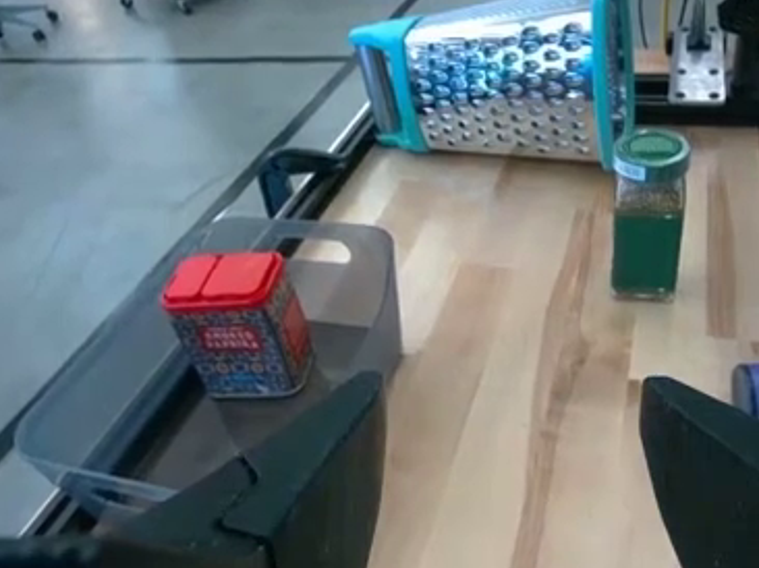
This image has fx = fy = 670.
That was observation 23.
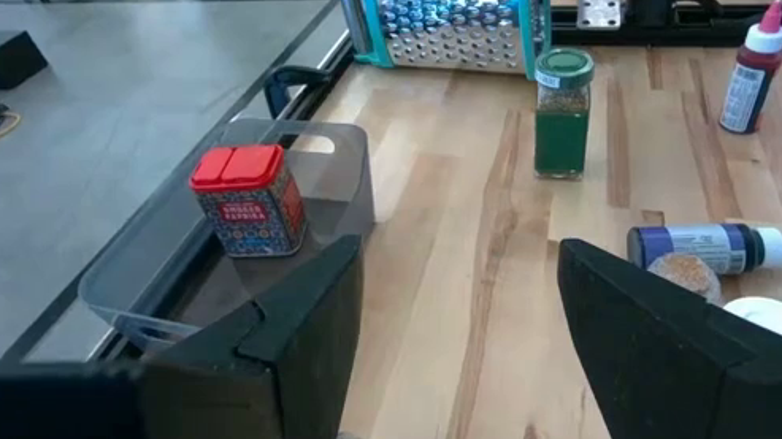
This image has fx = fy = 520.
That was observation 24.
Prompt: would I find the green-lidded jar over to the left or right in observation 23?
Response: right

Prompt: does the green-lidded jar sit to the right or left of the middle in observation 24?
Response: right

